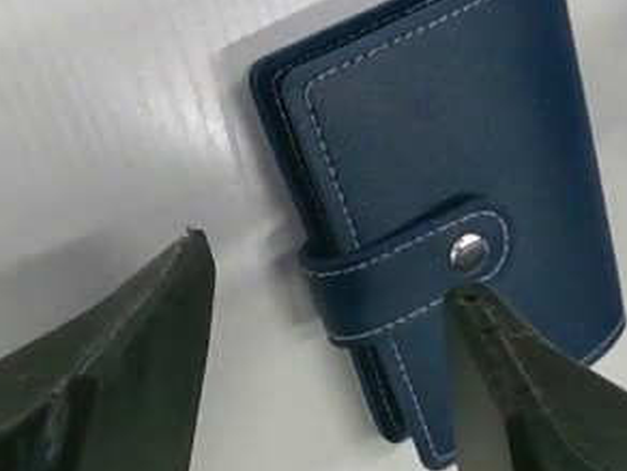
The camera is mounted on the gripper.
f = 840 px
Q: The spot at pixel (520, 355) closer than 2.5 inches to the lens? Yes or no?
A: no
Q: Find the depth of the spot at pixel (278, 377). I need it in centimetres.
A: The z-distance from the camera to the spot at pixel (278, 377) is 19.2 centimetres.
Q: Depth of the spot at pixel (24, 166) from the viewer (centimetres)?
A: From the viewpoint of this photo, the spot at pixel (24, 166) is 15.3 centimetres away.
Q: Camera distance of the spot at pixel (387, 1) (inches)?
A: In camera coordinates, the spot at pixel (387, 1) has a depth of 7.0 inches.
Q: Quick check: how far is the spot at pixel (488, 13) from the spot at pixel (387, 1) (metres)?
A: From the spot at pixel (488, 13) to the spot at pixel (387, 1) it is 0.022 metres.
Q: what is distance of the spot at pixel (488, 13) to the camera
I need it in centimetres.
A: The spot at pixel (488, 13) sits 17.1 centimetres from the camera.
